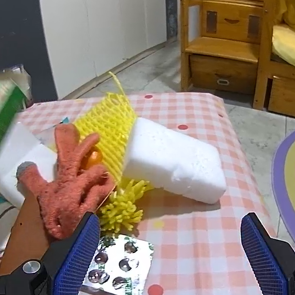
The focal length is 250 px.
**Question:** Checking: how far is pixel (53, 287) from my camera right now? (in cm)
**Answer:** 6.8 cm.

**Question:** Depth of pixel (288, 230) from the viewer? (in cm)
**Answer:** 64.6 cm.

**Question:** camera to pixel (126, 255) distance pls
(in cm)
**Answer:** 19.7 cm.

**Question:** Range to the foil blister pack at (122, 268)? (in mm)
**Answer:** 187 mm.

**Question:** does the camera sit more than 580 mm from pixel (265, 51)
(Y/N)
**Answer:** Y.

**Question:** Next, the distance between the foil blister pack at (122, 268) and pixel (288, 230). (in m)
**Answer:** 0.660 m.

